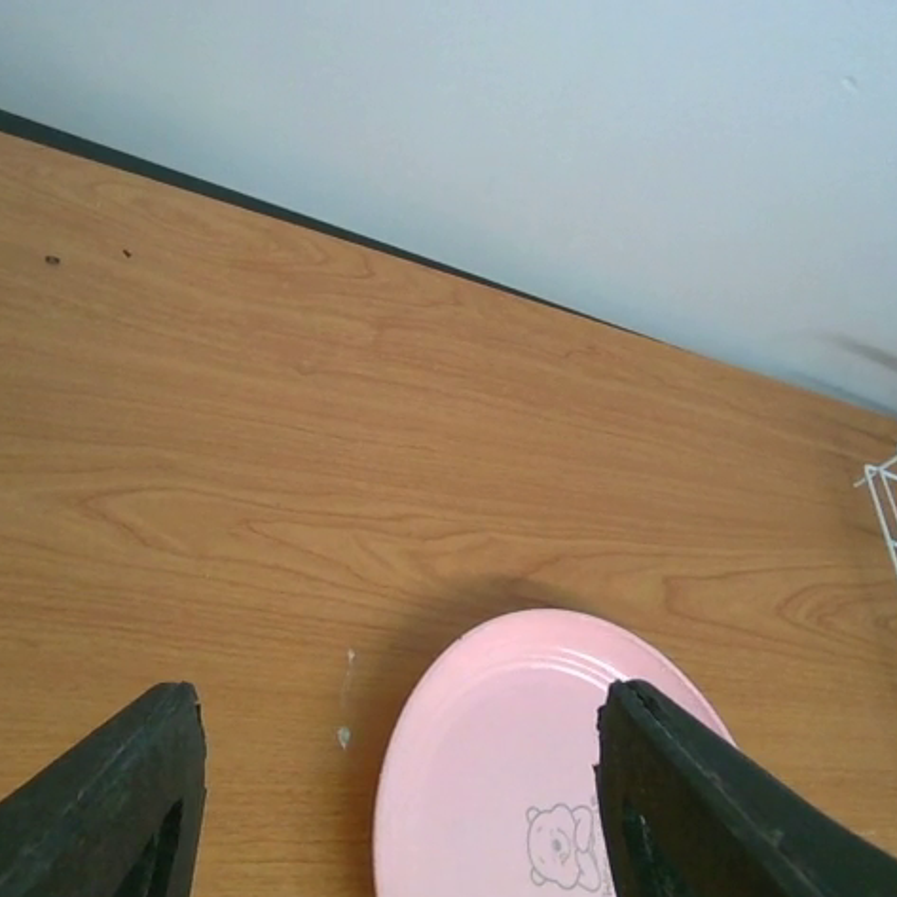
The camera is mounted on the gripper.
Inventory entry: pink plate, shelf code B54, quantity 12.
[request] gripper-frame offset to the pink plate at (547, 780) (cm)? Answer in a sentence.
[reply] Relative to the gripper's fingertips, the pink plate at (547, 780) is positioned 6.8 centimetres right, 19.8 centimetres down and 16.9 centimetres forward.
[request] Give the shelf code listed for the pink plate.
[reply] Shelf code B54
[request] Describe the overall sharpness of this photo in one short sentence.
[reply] The photo is slightly soft, but the main objects are still clear.
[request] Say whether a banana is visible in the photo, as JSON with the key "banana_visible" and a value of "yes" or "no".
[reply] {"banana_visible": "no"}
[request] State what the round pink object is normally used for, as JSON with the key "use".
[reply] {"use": "holding or serving food"}
